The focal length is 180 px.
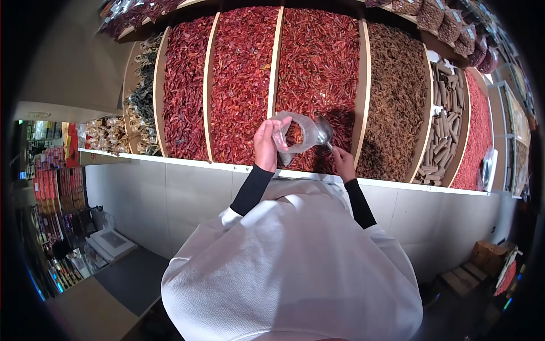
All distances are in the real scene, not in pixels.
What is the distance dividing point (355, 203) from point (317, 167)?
22.7 cm

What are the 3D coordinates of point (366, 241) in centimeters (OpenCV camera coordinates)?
(19.4, 15.4, 31.9)

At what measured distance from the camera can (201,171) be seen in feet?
5.289

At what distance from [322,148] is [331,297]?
0.528 m

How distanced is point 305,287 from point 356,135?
549 millimetres

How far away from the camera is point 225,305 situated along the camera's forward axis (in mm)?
158

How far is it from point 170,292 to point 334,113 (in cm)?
70.0

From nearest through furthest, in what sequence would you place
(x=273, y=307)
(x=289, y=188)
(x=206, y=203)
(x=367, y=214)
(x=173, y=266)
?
(x=273, y=307) < (x=173, y=266) < (x=367, y=214) < (x=289, y=188) < (x=206, y=203)

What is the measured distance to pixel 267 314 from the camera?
5.83 inches

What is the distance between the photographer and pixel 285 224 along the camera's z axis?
0.322m

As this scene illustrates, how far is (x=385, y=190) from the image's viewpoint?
4.815 ft

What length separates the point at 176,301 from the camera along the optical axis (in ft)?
0.495

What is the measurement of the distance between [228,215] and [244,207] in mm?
52

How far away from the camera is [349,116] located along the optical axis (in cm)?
60.8

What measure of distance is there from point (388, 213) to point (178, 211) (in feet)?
7.468

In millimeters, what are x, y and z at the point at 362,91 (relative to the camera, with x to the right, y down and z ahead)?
(297, -272, 505)

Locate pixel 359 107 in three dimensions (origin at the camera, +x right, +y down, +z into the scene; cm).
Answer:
(29.6, -22.5, 54.9)

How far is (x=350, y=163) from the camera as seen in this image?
0.505 meters

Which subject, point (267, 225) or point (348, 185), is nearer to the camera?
point (267, 225)

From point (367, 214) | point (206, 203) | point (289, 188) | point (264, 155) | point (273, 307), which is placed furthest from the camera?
point (206, 203)

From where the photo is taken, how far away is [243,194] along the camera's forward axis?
1.351ft

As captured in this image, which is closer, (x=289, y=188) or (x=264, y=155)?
(x=264, y=155)

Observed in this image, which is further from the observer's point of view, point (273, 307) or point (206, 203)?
point (206, 203)
